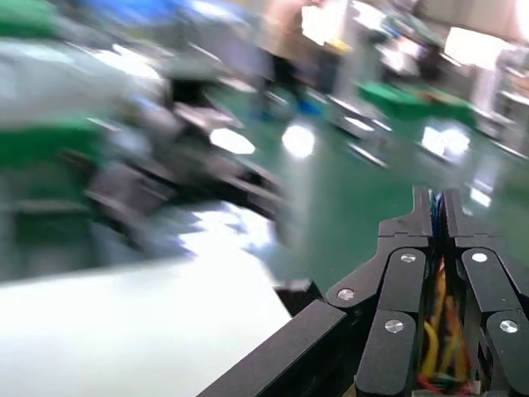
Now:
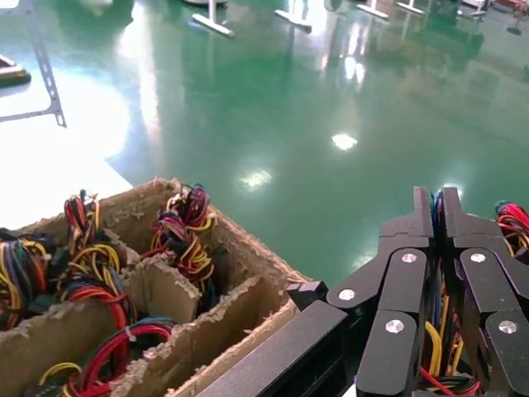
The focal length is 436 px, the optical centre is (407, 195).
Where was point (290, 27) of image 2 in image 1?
[436, 162]
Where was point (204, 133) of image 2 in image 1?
[348, 254]
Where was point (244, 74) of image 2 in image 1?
[389, 202]
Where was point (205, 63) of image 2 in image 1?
[358, 189]
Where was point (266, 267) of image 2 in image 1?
out of view
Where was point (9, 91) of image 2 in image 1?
[215, 208]
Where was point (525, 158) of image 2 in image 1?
out of view
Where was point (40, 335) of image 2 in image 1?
out of view
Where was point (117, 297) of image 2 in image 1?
out of view
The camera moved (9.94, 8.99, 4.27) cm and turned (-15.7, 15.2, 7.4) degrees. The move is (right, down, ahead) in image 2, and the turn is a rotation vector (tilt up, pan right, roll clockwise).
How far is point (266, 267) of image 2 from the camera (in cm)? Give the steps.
Same point in image 1: out of view, so can't triangulate
Depth by eye ≈ 48.7 cm
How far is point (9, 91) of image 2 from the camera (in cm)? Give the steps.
Same point in image 1: (215, 208)
Lens distortion: too large to triangulate
Depth by eye ≈ 159.2 cm
